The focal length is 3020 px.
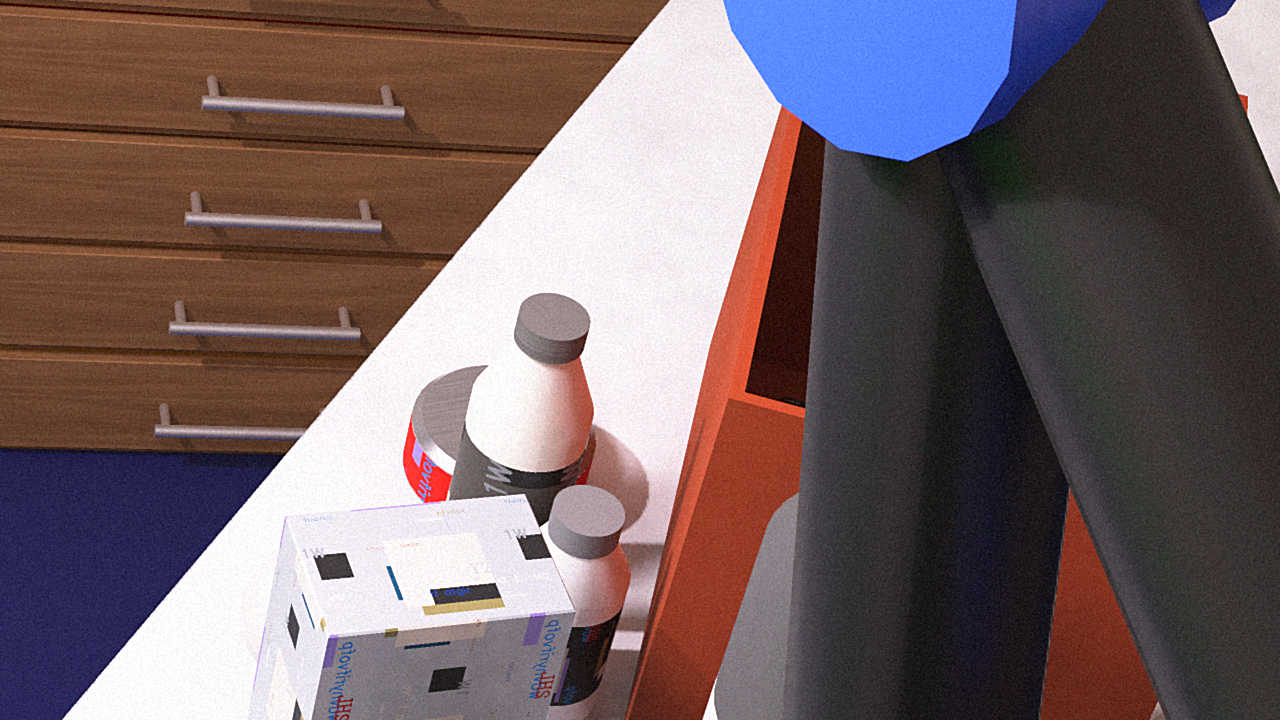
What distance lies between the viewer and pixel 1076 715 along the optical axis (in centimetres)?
119.7

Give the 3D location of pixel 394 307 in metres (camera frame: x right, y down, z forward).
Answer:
(-0.206, -0.044, 2.538)

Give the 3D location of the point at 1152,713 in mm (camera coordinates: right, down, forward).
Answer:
(202, 139, 1190)

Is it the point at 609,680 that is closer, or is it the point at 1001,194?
the point at 1001,194

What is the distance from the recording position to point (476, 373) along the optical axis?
4.557 feet

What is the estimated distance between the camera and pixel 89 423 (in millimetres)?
2562

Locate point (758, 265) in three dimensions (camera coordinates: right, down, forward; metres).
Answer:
(0.047, -0.037, 1.189)

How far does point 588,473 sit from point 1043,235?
0.77 metres

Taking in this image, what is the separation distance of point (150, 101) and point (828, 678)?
5.588 feet

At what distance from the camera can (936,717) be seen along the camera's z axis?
28.13 inches

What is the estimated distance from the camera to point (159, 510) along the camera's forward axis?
100.87 inches

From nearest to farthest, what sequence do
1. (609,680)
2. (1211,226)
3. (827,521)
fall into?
1. (1211,226)
2. (827,521)
3. (609,680)

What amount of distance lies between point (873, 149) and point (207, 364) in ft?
6.42

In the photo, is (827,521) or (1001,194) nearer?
(1001,194)

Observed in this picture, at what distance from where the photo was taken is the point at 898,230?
25.73 inches

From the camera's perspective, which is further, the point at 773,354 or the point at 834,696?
the point at 773,354

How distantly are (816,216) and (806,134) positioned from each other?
0.05 metres

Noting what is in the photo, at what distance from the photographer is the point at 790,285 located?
145.8 cm

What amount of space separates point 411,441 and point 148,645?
0.531ft

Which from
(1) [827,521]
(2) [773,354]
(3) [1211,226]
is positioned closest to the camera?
(3) [1211,226]

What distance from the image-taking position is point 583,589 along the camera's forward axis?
4.039 ft

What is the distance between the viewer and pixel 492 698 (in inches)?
44.81

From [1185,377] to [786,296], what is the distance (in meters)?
0.85
